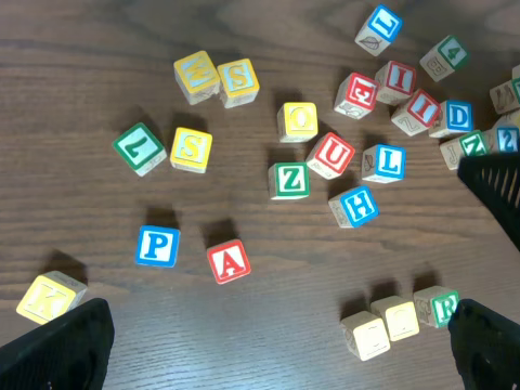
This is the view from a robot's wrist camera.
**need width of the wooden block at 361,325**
1.4 inches

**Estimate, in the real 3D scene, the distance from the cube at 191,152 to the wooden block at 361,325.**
8.3 inches

